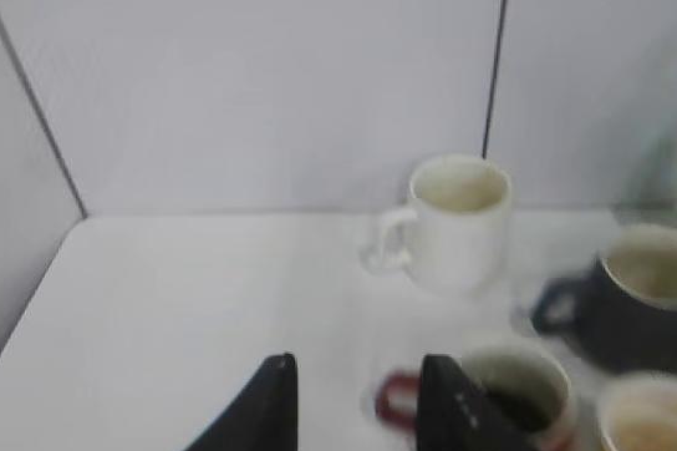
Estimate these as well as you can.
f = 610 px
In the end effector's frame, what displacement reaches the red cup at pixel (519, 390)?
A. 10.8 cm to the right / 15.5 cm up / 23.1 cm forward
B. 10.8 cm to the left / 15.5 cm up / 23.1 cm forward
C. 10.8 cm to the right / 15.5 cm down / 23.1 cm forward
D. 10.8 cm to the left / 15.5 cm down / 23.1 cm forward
C

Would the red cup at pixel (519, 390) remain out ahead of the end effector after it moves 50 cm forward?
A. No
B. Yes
A

